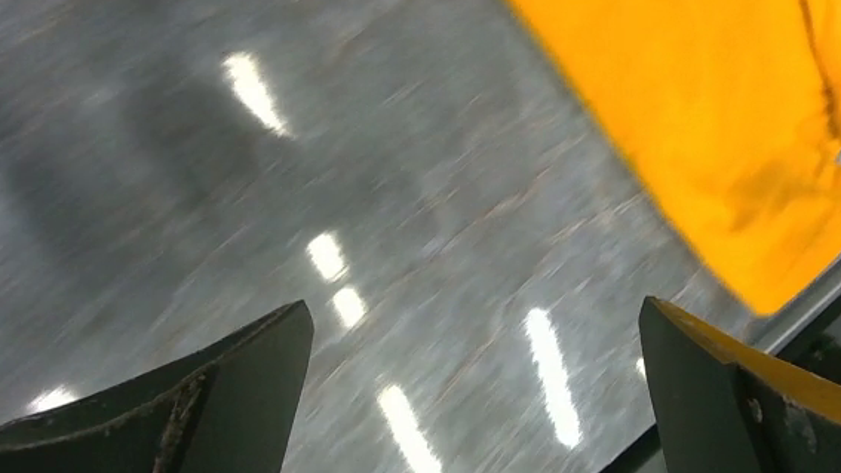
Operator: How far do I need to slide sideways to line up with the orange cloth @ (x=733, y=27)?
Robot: Right: 4.5 in.
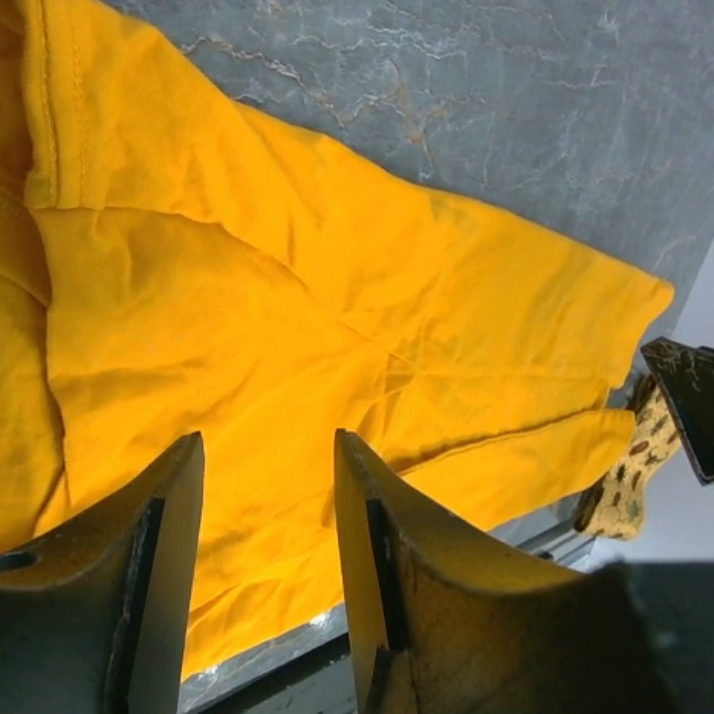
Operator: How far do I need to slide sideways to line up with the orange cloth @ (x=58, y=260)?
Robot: Left: 2.0 in.
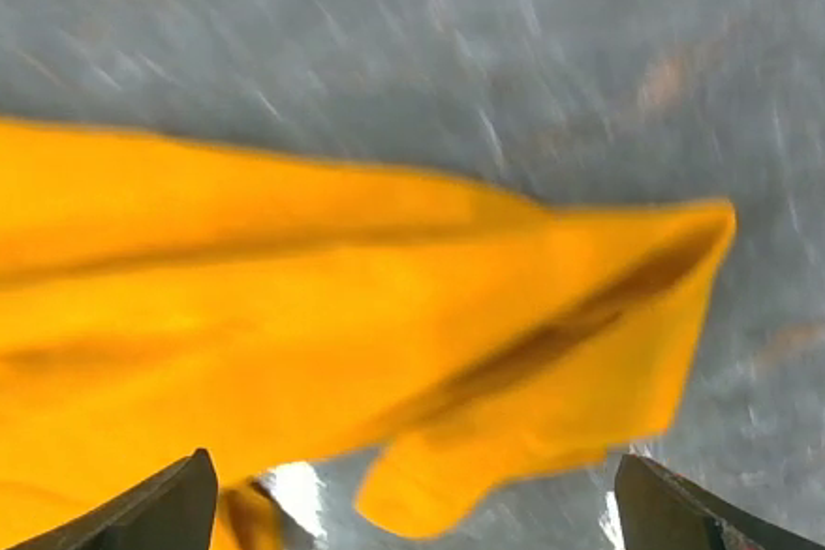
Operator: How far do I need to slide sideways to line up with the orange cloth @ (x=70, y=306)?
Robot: Left: 4.5 in.
